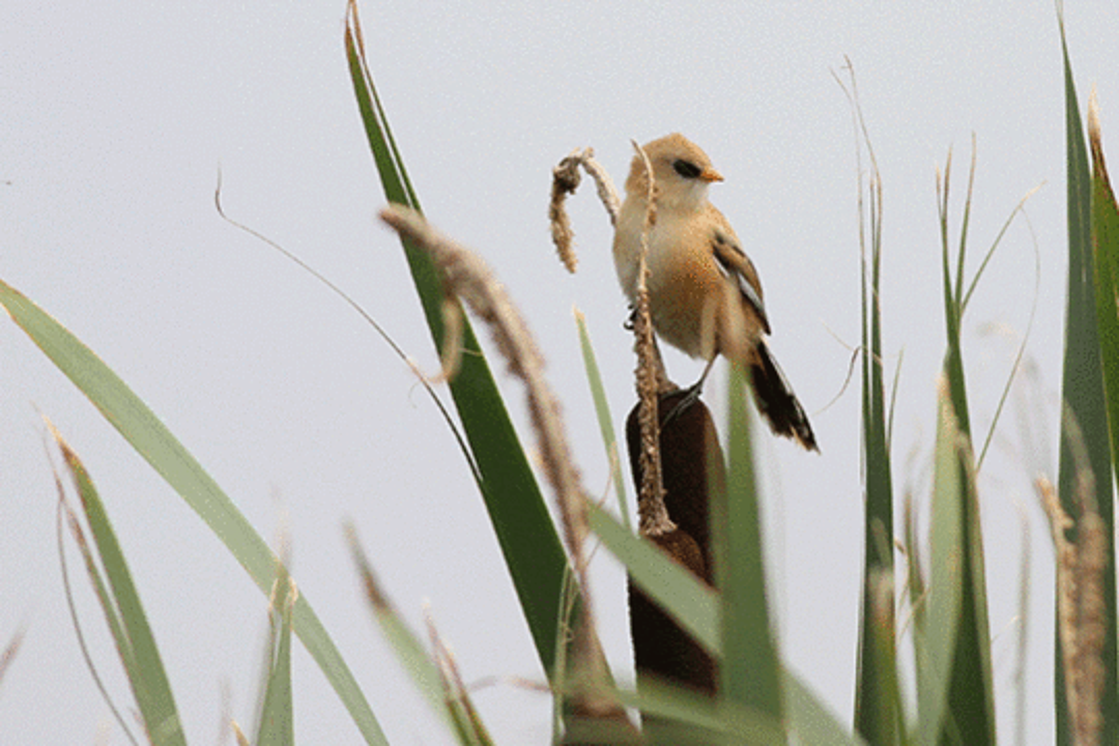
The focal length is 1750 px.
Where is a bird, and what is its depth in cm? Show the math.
Location: (701, 278)
Edges: (639, 154), (805, 448)
Size in pixels = sqrt((805 - 639)**2 + (448 - 154)**2) = 338 px
True size ~ 12.0 cm
Depth = focal length * true size / size in pixels = 1750 * 12.0 / 338 = 62.1 cm
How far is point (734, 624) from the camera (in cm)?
32.5
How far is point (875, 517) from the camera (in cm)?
41.0
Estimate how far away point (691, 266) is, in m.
0.612
